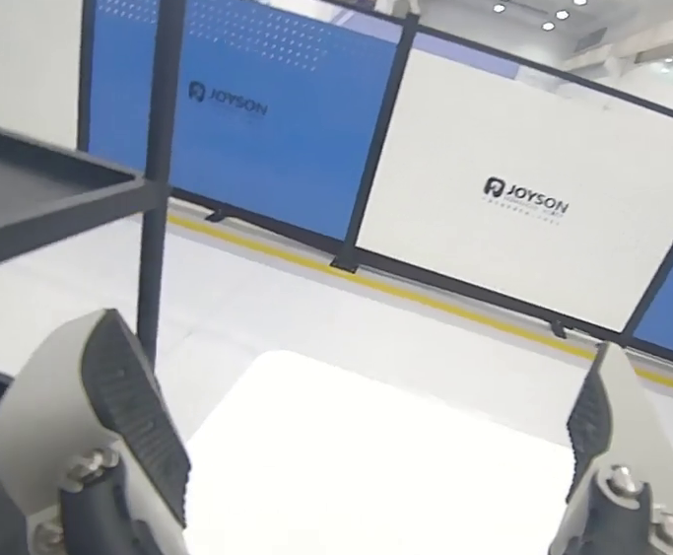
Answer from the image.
Which is the more faraway one, the point at column 9, row 265 or the point at column 608, row 278?
Options: the point at column 608, row 278 | the point at column 9, row 265
Answer: the point at column 608, row 278
Let me check the distance from the point at column 85, row 140 to the point at column 608, row 278.
Options: 2.80 metres | 5.01 metres
Answer: 2.80 metres
Depth check: is the point at column 85, row 140 in front of the point at column 440, row 334 from the camera's point of view?
Options: Yes | No
Answer: No
Depth of the point at column 657, row 130 from the viewer?
Options: 3.26 metres | 2.06 metres
Answer: 2.06 metres
distance camera the point at column 513, row 87
Options: 3.01 metres | 1.51 metres | 4.25 metres | 2.13 metres
Answer: 2.13 metres
Depth estimate for the point at column 56, row 43, please.
Options: 1.16 metres | 2.42 metres
Answer: 2.42 metres
